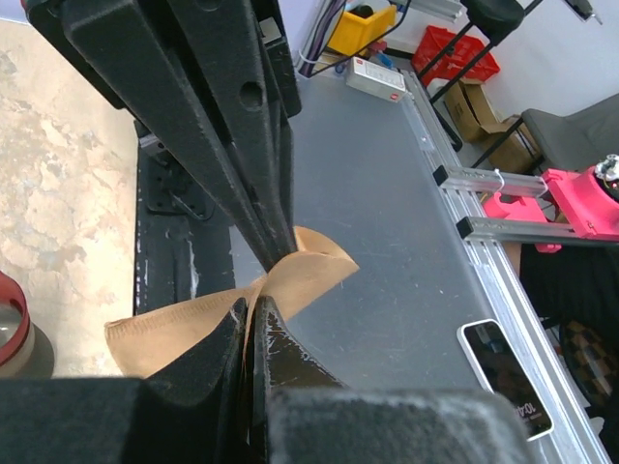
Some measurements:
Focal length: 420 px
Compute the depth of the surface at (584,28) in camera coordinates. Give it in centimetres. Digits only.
233.1
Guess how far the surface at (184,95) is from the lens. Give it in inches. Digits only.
5.0
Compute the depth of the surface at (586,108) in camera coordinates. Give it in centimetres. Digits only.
226.0
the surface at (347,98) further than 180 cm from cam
no
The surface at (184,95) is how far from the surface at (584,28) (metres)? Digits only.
2.868
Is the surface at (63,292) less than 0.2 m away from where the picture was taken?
no
